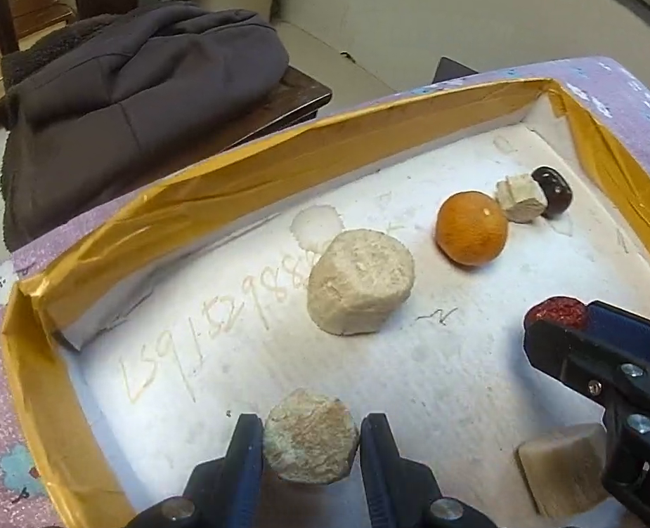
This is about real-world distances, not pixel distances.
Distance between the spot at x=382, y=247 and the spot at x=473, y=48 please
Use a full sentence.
The distance of the spot at x=382, y=247 from the spot at x=473, y=48 is about 56.1 in.
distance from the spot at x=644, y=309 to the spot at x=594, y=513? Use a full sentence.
The straight-line distance between the spot at x=644, y=309 and the spot at x=594, y=513 is 5.2 in.
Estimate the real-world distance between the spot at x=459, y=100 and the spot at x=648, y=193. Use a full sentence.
The real-world distance between the spot at x=459, y=100 and the spot at x=648, y=193 is approximately 5.7 in.
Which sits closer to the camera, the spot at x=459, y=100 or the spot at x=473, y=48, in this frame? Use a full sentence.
The nearer to the camera, of the spot at x=459, y=100 and the spot at x=473, y=48, is the spot at x=459, y=100.
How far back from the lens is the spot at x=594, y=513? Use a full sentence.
From the lens, the spot at x=594, y=513 is about 5.3 in away.
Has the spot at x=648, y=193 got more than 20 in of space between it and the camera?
No
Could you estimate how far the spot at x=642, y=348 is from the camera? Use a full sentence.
The distance between the lens and the spot at x=642, y=348 is 5.0 in.
